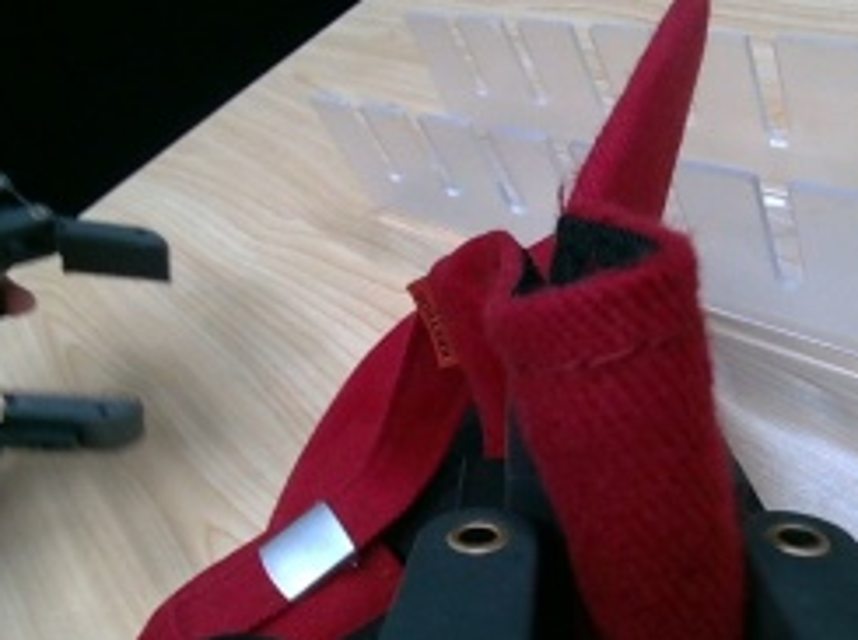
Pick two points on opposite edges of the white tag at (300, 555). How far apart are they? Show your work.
Real size ≈ 2.5 cm
Opposite edges: (272, 577), (342, 525)
Apparent size = √((342 − 272)² + (577 − 525)²) = 87 px
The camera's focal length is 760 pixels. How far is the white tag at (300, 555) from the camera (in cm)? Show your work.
Depth = focal length × real size ÷ apparent size = 760 × 2.5 ÷ 87 = 21.8 cm
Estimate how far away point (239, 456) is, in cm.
31.0
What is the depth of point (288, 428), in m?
0.31
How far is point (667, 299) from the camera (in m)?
0.06
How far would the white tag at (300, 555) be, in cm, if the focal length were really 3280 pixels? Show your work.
Depth = focal length × real size ÷ apparent size = 3280 × 2.5 ÷ 87 = 94.3 cm
